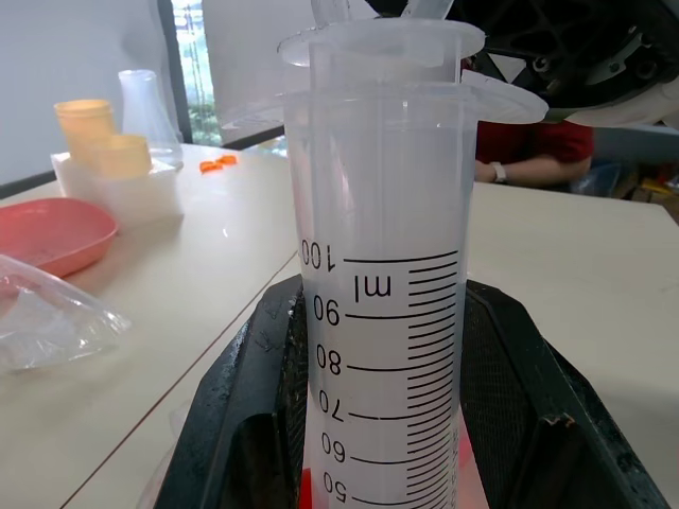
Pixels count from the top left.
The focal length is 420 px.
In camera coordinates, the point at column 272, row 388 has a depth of 6.1 centimeters.
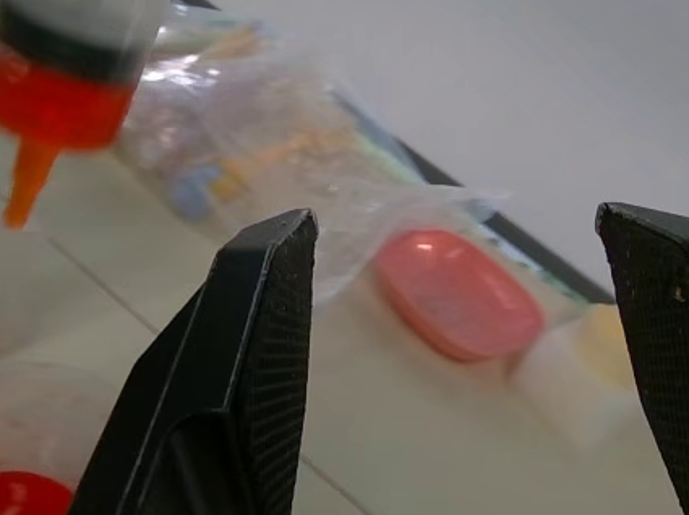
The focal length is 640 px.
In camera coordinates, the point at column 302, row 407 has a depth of 8.5 centimeters.
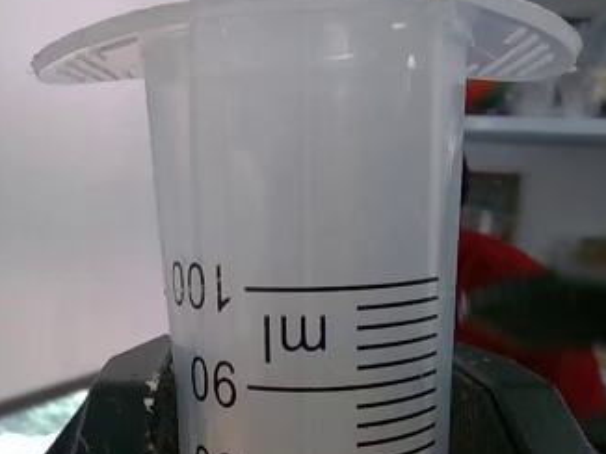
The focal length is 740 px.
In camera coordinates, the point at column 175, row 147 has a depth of 8.3 centimeters.
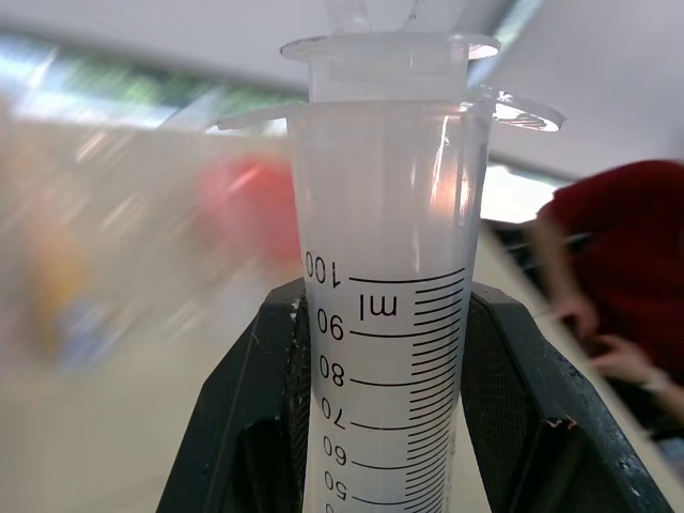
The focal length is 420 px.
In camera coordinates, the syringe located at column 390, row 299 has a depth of 7.4 centimeters.
